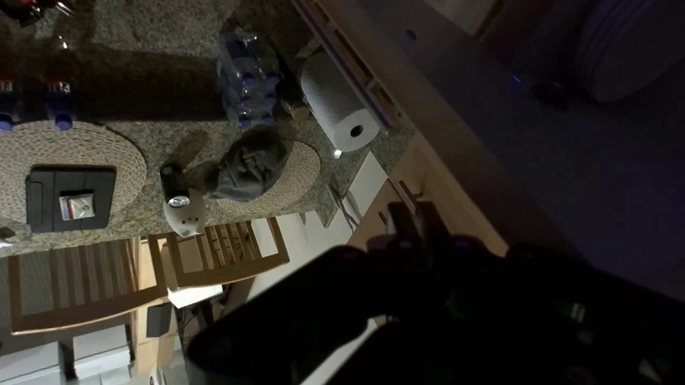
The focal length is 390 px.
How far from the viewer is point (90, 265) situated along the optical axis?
4.685 feet

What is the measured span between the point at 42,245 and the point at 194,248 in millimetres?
505

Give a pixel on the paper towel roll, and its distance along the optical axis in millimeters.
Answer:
(337, 99), 1077 millimeters

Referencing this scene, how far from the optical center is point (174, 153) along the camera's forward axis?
1.07 metres

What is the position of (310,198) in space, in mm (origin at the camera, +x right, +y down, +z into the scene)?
(-134, 21, 1526)

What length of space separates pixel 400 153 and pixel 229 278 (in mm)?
839

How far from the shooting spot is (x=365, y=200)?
1.35 m

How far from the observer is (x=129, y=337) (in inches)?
123.84

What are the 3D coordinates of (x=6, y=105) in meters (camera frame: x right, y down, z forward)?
(-0.668, -0.173, 0.776)

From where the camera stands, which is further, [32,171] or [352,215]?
[352,215]

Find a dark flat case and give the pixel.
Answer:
(102, 202)

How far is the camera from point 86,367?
3073 millimetres

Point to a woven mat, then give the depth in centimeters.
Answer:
[303, 168], 135.6 centimeters

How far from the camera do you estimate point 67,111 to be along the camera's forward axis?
82.8cm

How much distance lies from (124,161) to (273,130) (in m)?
0.40

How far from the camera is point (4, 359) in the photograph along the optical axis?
2822mm

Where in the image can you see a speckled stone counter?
(166, 134)

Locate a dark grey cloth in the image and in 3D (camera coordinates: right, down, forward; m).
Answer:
(248, 171), at (-0.286, -0.063, 1.163)

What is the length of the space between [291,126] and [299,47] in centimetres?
22.8

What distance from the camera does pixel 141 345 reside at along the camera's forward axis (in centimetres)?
281.2

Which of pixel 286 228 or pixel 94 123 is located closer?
pixel 94 123

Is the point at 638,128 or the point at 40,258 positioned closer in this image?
the point at 638,128
